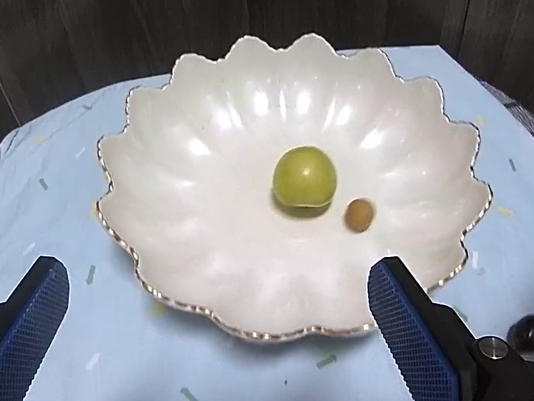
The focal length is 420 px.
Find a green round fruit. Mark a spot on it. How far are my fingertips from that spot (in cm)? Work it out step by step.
Where the fingertips would meet: pixel (216, 257), depth ~ 13.1 cm
Green round fruit: pixel (305, 177), depth ~ 30.2 cm
Ahead = object depth - fingertip depth = 30.2 - 13.1 = 17.1 cm
Right of the fingertips ~ 6.4 cm
Down from the fingertips ~ -1.3 cm
Straight-line distance = sqrt(ahead**2 + right**2 + down**2) = sqrt(17.1**2 + 6.4**2 + (-1.3)**2) = 18.3 cm
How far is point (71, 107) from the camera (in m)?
0.450
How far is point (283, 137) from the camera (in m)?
0.381
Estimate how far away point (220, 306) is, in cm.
24.7
